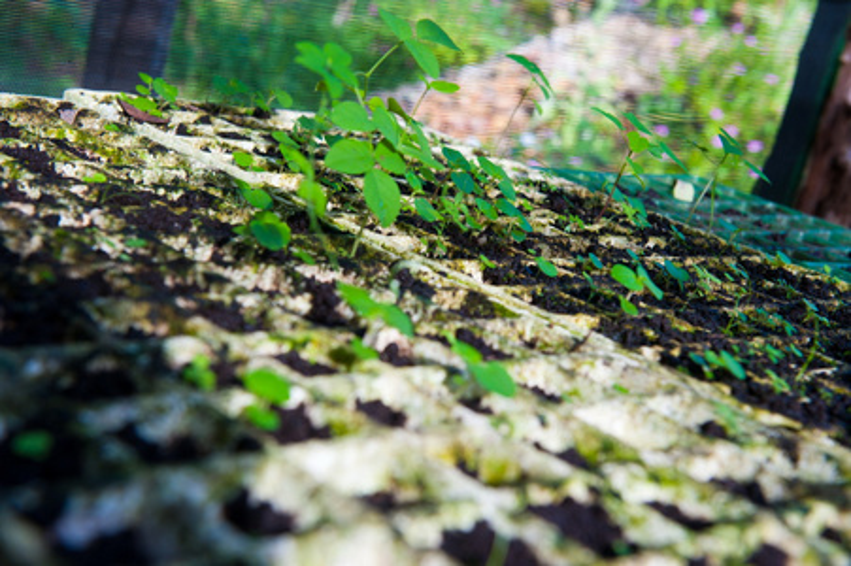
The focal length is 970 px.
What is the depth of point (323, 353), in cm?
35.5
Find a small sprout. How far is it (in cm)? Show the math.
Pixel: (376, 308)
Endpoints: (338, 287), (412, 329)
Span in the image = √((412 − 338)² + (329 − 287)²) = 85 px
Physical span ≈ 3.2 cm
Depth = focal length × physical span ÷ span in the image = 970 × 3.2 ÷ 85 = 36.5 cm
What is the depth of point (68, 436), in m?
0.287
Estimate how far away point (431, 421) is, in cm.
33.4
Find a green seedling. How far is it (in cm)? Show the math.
Pixel: (634, 149)
Endpoints: (631, 217), (636, 117)
Span in the image = √((636 − 631)² + (217 − 117)²) = 100 px
Physical span ≈ 5.7 cm
Depth = focal length × physical span ÷ span in the image = 970 × 5.7 ÷ 100 = 55.3 cm
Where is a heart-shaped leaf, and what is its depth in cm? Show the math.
Pixel: (382, 197)
Endpoints: (374, 170), (391, 223)
Span in the image = √((391 − 374)² + (223 − 170)²) = 56 px
Physical span ≈ 2.5 cm
Depth = focal length × physical span ÷ span in the image = 970 × 2.5 ÷ 56 = 43.3 cm
